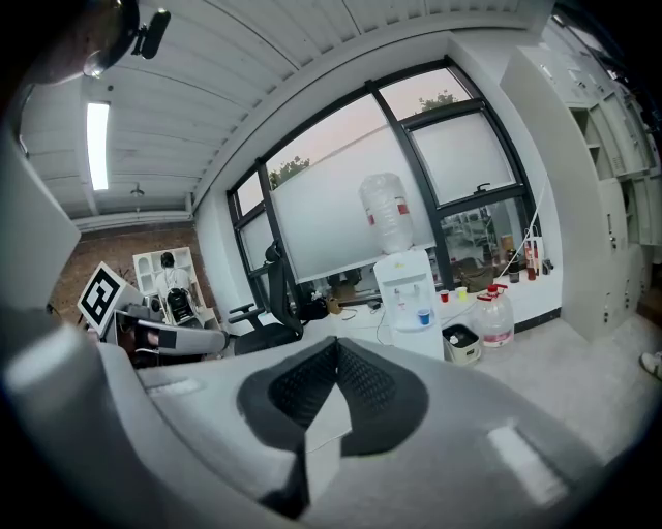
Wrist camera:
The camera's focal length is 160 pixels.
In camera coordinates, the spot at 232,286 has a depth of 2.21m.
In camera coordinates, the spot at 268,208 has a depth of 1.94m.
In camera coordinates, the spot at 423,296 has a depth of 0.80m.
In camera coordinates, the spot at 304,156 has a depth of 1.66m.
